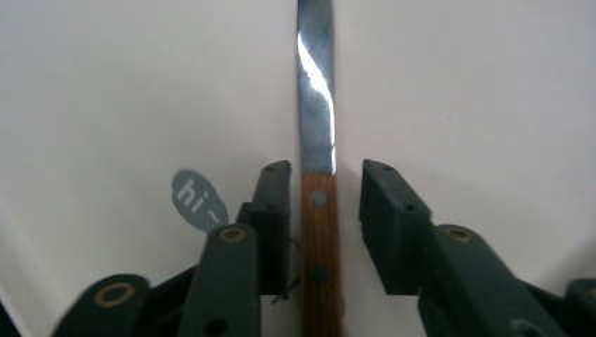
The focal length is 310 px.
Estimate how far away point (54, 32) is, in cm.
14.8
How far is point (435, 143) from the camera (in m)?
0.120
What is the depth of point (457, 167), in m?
0.118
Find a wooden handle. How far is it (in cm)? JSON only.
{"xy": [321, 238], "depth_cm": 11.5}
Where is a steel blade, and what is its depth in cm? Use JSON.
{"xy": [314, 90], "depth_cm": 12.8}
